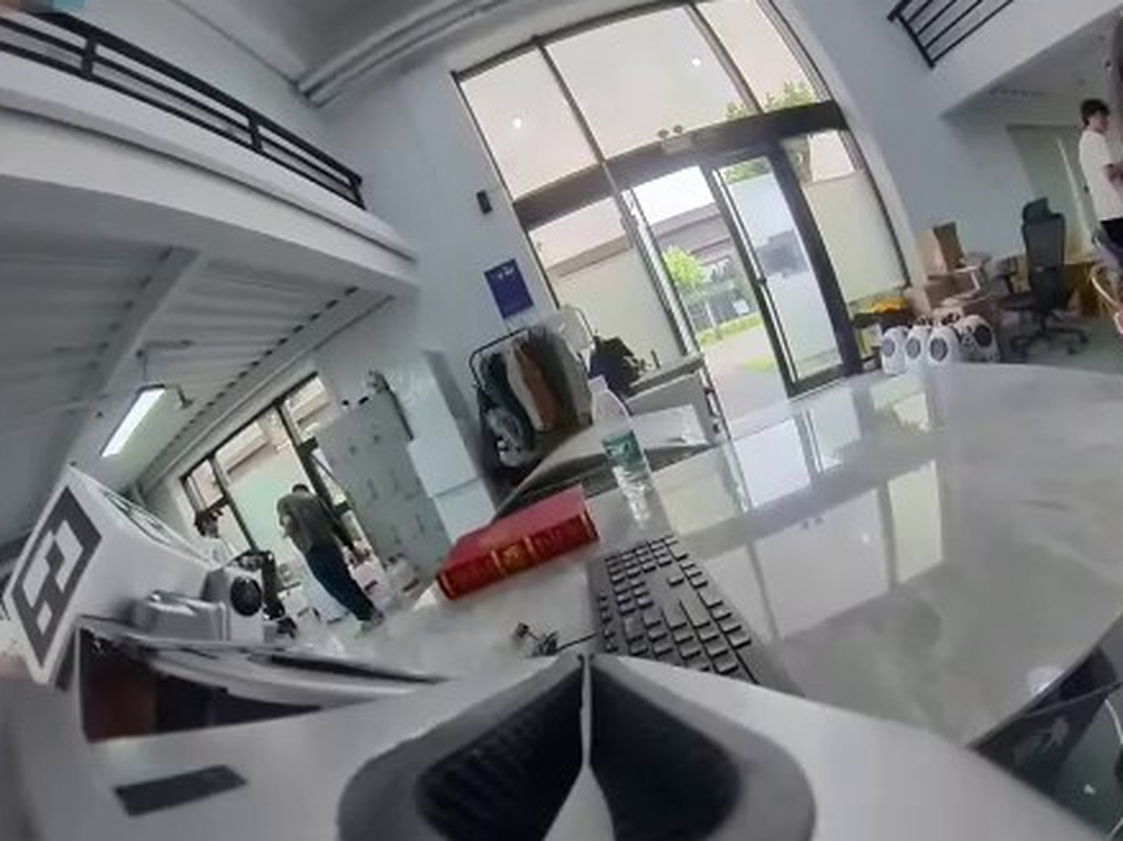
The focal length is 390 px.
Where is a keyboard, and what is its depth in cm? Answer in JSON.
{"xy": [657, 606], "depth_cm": 35.5}
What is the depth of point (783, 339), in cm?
333.4
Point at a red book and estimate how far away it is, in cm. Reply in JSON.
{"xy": [547, 529], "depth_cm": 58.4}
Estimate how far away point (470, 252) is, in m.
3.083
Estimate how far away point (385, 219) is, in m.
3.018
